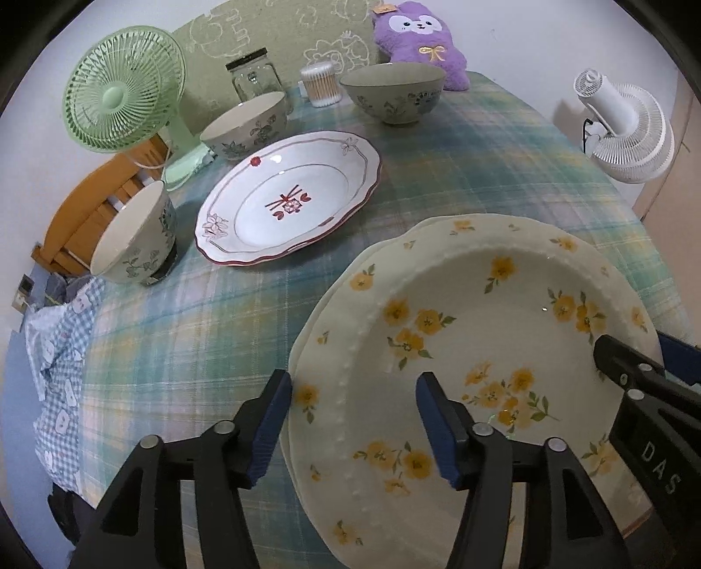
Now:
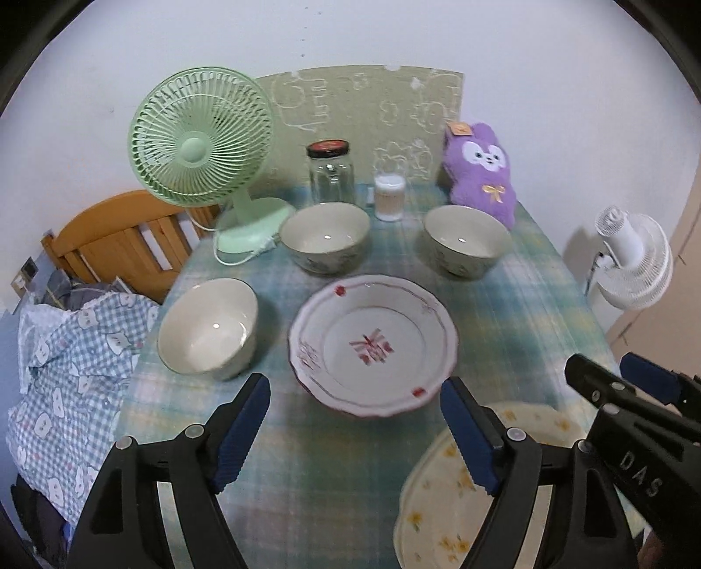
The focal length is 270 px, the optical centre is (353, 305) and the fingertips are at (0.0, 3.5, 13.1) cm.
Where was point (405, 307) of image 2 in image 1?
[326, 156]
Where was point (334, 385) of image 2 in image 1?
[235, 243]
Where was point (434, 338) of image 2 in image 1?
[356, 172]
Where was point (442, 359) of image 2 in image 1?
[361, 184]
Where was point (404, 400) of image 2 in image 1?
[306, 234]
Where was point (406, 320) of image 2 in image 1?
[327, 168]
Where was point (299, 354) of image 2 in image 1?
[205, 224]
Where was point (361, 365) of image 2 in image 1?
[273, 220]
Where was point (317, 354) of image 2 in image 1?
[228, 223]
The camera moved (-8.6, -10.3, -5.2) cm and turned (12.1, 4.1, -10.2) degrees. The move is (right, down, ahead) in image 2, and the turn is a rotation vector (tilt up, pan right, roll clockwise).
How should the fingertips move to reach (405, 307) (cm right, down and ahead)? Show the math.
Match in image 1: (326, 156)
Lens distortion: too large to triangulate
Depth by eye ≈ 31.9 cm
Right of the camera ≈ 6.3 cm
Down from the camera ≈ 0.2 cm
Offset = (right, down, depth) - fingertips = (6.3, 0.2, 31.9) - (0.0, 3.5, 13.1) = (6.3, -3.3, 18.8) cm
If I closed now, would that point be between the fingertips? no
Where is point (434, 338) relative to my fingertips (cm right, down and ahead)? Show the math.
Match in image 1: (356, 172)
Lens distortion: too large to triangulate
Depth by eye ≈ 28.3 cm
Right of the camera ≈ 8.8 cm
Down from the camera ≈ 3.6 cm
Offset = (right, down, depth) - fingertips = (8.8, 3.6, 28.3) - (0.0, 3.5, 13.1) = (8.8, 0.1, 15.2) cm
If I closed now, would that point be between the fingertips? no
